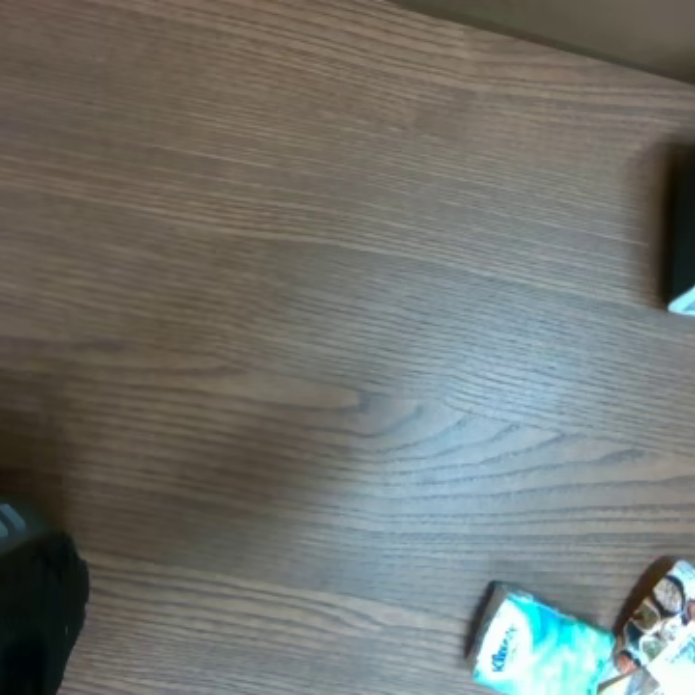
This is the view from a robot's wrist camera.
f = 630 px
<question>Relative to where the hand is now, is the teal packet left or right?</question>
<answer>right</answer>
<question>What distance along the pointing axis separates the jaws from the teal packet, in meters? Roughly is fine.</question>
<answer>0.18 m</answer>
